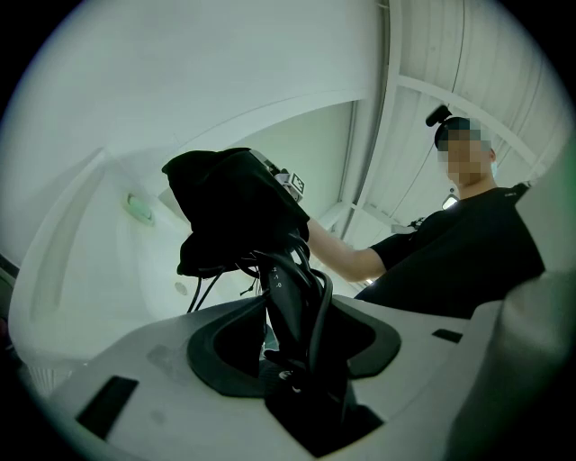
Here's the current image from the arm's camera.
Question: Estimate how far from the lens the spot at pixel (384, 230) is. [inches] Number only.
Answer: 90.1

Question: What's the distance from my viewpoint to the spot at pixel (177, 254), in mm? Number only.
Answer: 465

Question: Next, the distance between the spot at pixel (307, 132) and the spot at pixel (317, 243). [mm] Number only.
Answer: 974

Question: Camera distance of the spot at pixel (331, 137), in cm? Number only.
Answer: 113.9

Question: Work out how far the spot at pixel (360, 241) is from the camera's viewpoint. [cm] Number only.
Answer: 307.2

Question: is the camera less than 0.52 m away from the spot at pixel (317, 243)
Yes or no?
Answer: yes

